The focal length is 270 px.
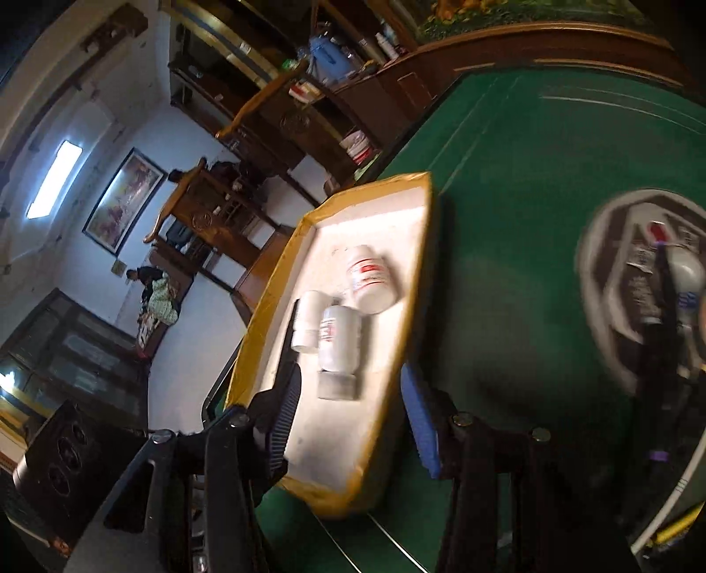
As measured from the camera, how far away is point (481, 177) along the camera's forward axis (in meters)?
0.24

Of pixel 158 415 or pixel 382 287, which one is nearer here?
pixel 382 287

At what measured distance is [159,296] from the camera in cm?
349.7

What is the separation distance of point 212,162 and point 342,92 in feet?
12.03

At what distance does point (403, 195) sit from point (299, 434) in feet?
0.83

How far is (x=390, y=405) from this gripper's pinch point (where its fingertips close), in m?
0.05

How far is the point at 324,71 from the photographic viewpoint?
1217mm

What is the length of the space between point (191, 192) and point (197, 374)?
1971 millimetres

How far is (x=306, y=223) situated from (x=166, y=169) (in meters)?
4.96

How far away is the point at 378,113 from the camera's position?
1285 mm

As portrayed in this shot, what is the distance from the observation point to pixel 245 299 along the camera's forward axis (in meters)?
1.06

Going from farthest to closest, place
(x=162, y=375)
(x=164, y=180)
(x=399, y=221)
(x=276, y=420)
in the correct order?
1. (x=164, y=180)
2. (x=162, y=375)
3. (x=399, y=221)
4. (x=276, y=420)

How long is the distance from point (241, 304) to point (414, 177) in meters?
0.99

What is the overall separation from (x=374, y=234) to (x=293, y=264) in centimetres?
11.0

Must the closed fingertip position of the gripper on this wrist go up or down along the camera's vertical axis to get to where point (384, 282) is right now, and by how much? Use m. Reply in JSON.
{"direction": "up", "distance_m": 0.049}

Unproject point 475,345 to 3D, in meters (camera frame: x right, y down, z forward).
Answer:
(0.086, 0.034, 0.174)

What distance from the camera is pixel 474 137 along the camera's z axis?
0.28 metres

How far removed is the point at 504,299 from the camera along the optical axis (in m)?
0.17

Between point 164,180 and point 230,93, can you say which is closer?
point 230,93

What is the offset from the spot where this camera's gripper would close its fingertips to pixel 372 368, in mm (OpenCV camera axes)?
(15, 21, 83)

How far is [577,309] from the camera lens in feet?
0.44

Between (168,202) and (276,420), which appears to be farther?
(168,202)

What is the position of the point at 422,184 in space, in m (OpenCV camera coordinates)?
(0.069, -0.108, 0.239)

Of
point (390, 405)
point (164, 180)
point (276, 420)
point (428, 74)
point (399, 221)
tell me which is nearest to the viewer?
point (276, 420)

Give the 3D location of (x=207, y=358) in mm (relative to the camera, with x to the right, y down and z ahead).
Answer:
(-1387, 593, 2303)

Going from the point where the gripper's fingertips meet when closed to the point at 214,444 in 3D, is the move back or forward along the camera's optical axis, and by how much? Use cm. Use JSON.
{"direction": "back", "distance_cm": 6.5}

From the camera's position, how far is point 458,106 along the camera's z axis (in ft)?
1.13
